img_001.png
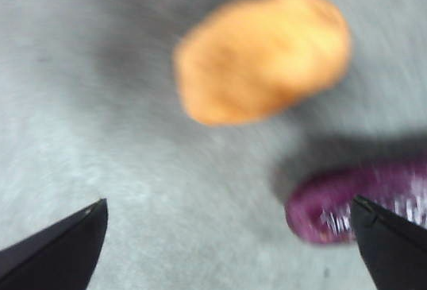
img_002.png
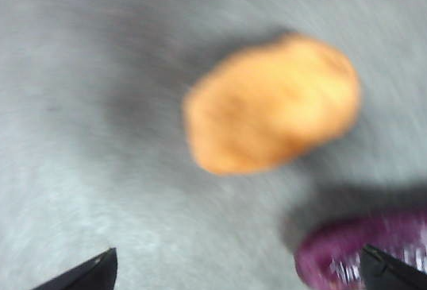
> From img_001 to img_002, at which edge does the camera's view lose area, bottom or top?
bottom
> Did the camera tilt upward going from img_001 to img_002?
yes
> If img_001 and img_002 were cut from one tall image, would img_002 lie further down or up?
up
